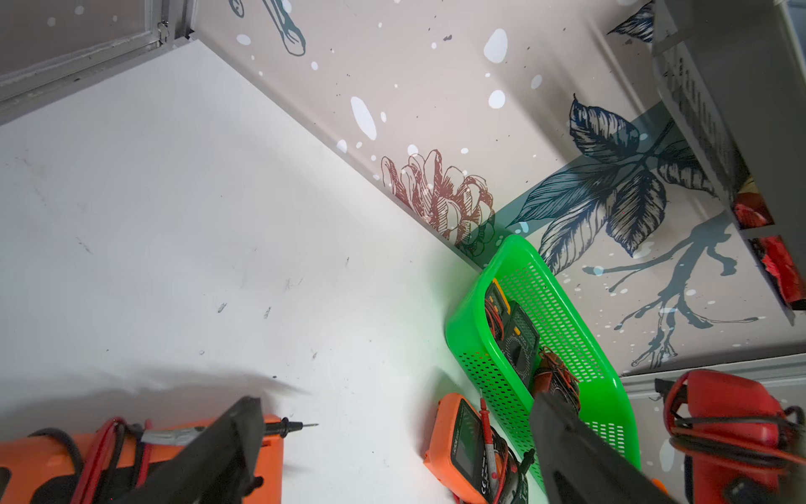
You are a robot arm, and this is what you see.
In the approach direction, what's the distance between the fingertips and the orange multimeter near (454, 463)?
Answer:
Close to 10.2 centimeters.
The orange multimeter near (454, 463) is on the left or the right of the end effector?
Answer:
Looks like right.
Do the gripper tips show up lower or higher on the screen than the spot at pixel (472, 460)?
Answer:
The gripper tips are higher in the picture.
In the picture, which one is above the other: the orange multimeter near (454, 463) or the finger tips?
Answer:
The finger tips appear above the orange multimeter near (454, 463) in the picture.
